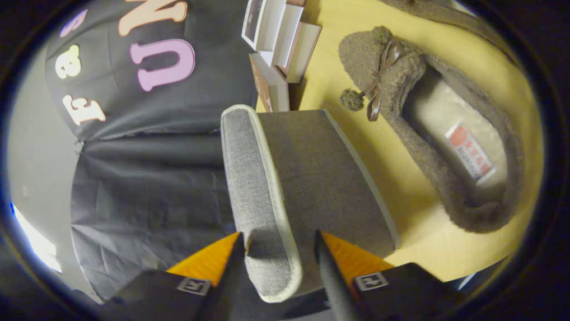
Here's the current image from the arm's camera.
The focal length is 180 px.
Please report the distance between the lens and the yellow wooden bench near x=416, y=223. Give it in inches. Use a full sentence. From the viewpoint of this photo, the yellow wooden bench near x=416, y=223 is 6.1 in away.
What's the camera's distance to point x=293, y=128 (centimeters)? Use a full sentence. In this image, the depth of point x=293, y=128 is roughly 24.6 cm.
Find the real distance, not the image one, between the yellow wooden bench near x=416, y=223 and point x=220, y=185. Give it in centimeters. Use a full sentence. Measured point to point, the yellow wooden bench near x=416, y=223 and point x=220, y=185 are 85.9 cm apart.
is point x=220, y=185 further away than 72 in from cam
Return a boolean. false
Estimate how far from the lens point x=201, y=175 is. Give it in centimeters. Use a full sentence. From the lens, point x=201, y=175 is about 87.3 cm away.
